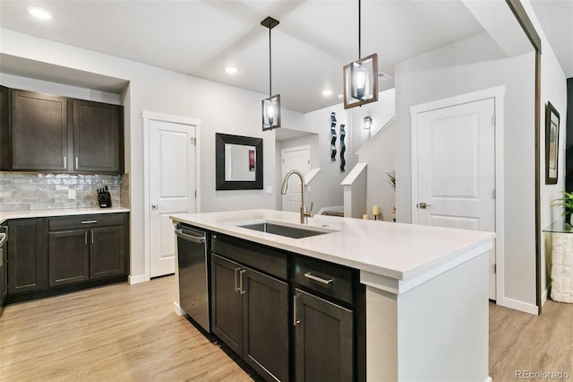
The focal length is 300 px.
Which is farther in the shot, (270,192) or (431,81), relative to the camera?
(270,192)

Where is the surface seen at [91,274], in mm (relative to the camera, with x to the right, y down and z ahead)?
(-2239, 962, 3422)

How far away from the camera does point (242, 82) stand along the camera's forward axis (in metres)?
4.39

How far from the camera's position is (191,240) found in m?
2.42

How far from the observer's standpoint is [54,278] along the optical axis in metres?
3.20

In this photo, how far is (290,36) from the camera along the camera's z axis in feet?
9.91

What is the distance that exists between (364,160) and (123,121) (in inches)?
160

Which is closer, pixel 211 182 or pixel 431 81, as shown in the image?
pixel 431 81

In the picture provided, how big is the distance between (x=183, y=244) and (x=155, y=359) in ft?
2.86

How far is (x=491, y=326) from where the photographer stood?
2455mm

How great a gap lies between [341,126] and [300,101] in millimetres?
2337

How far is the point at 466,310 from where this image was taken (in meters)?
1.46

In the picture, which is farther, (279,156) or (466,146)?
(279,156)

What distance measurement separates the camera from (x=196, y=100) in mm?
4188

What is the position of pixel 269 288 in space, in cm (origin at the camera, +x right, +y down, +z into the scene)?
(-10, 54, 164)

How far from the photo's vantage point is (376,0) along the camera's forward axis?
2.43 metres

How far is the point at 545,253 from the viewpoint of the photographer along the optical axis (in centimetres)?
306

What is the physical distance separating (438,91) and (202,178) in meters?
3.17

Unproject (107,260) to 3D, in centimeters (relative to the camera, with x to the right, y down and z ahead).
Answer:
(-212, 82, 353)

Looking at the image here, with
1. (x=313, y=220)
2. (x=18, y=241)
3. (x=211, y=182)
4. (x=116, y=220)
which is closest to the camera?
(x=313, y=220)

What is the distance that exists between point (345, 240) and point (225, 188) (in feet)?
10.6

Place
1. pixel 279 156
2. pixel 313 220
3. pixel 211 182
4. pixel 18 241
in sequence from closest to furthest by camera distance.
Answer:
pixel 313 220
pixel 18 241
pixel 211 182
pixel 279 156

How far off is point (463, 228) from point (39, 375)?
12.1ft
